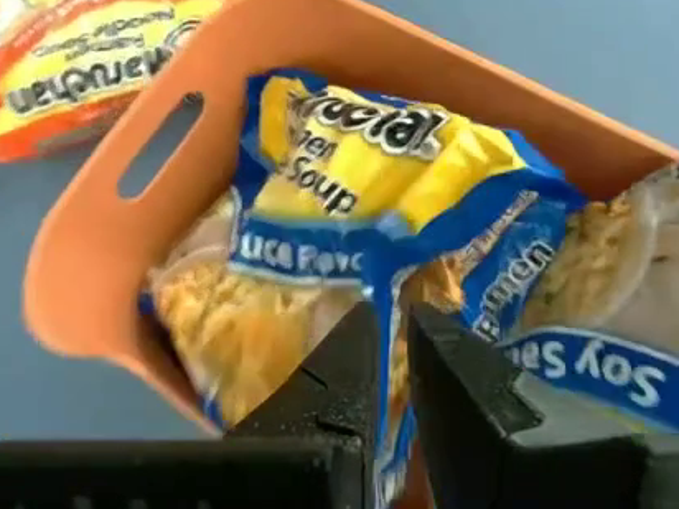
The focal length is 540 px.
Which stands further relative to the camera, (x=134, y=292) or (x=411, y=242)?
(x=134, y=292)

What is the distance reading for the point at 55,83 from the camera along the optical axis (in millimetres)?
237

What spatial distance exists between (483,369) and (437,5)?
0.739 feet

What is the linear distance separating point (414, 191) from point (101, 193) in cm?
10.4

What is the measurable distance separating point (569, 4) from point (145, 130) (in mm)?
195

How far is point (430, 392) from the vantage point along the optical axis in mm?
87

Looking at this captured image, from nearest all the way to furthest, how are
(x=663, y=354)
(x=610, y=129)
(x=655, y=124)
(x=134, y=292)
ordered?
1. (x=663, y=354)
2. (x=610, y=129)
3. (x=134, y=292)
4. (x=655, y=124)

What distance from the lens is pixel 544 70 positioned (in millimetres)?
235

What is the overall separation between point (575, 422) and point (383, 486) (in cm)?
8.8

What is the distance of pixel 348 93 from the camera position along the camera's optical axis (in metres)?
0.164

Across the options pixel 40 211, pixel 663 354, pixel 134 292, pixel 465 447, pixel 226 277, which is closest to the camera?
pixel 465 447

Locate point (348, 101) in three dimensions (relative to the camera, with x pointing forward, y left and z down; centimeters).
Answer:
(15.9, -0.3, -4.6)

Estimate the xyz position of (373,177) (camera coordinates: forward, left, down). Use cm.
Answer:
(14.3, -0.9, -2.1)

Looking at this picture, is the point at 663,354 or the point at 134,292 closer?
the point at 663,354

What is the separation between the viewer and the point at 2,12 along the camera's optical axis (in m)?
0.253

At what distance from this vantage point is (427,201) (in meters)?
0.136

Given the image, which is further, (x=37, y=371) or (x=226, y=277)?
(x=37, y=371)

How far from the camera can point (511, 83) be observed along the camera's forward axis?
15.1 centimetres

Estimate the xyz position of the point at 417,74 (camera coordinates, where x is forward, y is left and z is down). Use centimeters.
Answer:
(17.3, -2.6, -5.9)

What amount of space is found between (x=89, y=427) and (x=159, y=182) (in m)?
0.115

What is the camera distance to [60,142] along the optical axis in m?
0.252

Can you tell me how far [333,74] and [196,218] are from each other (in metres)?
0.076

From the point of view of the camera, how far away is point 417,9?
0.255m
